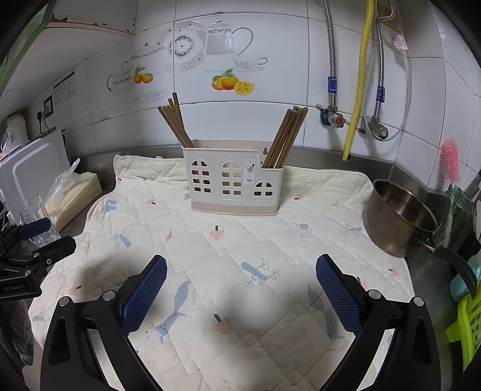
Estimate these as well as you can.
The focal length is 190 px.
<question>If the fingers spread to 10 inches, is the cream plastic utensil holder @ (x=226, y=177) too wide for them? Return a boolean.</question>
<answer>false</answer>
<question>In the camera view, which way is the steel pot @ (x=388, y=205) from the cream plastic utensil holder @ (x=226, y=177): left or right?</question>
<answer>right</answer>
